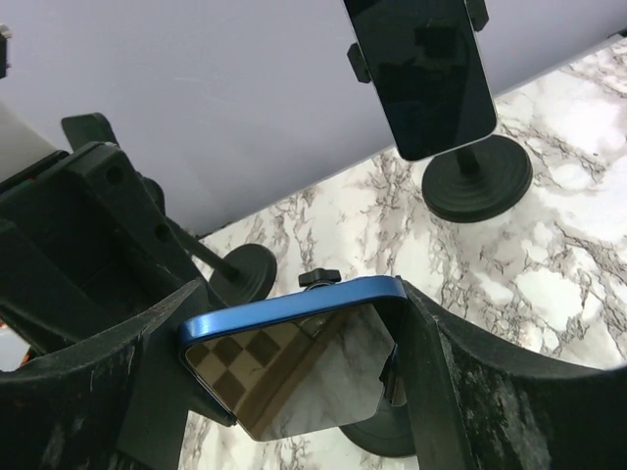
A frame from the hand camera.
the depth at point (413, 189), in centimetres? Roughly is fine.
46 centimetres

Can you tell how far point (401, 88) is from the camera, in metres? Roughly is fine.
0.27 metres

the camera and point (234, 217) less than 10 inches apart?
no

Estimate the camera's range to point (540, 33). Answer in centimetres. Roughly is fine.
46 centimetres

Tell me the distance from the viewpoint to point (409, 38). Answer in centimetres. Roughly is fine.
25 centimetres

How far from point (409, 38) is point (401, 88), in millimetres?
32 millimetres

